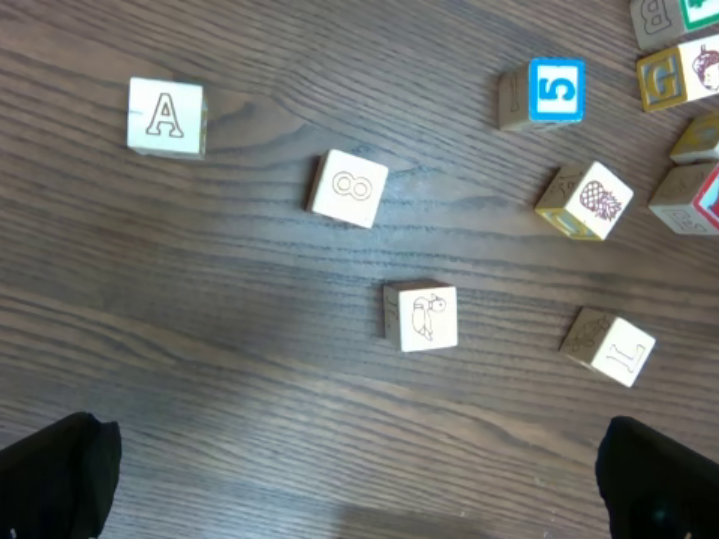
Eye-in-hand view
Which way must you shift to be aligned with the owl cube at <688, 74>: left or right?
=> right
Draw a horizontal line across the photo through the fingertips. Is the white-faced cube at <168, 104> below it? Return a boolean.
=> false
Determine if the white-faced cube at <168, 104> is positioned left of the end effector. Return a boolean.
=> true
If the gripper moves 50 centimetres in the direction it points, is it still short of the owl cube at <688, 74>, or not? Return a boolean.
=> false
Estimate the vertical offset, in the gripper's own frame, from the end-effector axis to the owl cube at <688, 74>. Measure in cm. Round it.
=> 5 centimetres up
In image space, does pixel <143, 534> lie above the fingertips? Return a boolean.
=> false
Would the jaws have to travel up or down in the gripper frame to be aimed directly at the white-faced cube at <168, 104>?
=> up
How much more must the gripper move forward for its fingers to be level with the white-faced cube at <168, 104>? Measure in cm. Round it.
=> roughly 15 centimetres
